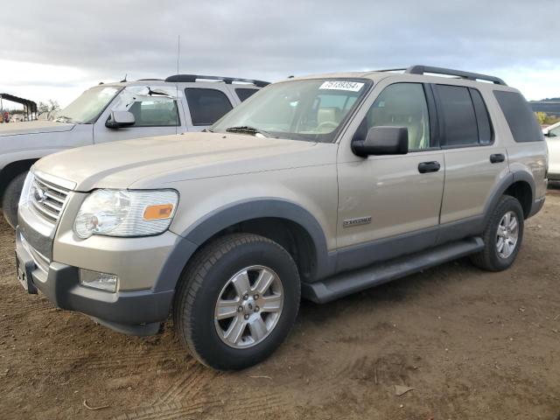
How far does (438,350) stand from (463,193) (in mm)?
1521

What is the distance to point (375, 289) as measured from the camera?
4402 millimetres

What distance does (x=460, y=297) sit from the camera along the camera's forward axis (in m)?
4.32

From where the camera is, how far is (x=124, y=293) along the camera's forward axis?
2.48 m

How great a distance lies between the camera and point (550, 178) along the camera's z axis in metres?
10.1

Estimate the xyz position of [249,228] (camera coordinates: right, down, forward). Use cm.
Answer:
(-19, 12, 312)

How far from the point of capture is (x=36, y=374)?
9.54 feet

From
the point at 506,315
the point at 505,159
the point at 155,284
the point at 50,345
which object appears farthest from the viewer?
the point at 505,159

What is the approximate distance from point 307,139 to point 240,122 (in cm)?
85

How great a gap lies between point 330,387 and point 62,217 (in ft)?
5.82

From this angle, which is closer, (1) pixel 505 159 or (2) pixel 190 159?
(2) pixel 190 159

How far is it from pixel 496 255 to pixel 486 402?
245 centimetres

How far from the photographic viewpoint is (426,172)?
381 centimetres

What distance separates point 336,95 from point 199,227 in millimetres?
1668

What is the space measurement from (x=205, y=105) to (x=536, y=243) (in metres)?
4.75

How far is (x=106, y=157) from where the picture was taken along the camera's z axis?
2.97 m

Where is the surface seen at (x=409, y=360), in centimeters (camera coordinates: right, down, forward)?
(84, 98, 316)

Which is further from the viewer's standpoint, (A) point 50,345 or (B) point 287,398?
(A) point 50,345

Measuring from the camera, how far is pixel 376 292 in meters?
4.32

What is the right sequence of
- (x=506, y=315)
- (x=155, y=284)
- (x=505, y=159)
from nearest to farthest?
(x=155, y=284)
(x=506, y=315)
(x=505, y=159)

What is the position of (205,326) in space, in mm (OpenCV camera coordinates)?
(-413, 645, 2703)

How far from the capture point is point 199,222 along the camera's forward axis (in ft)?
8.56
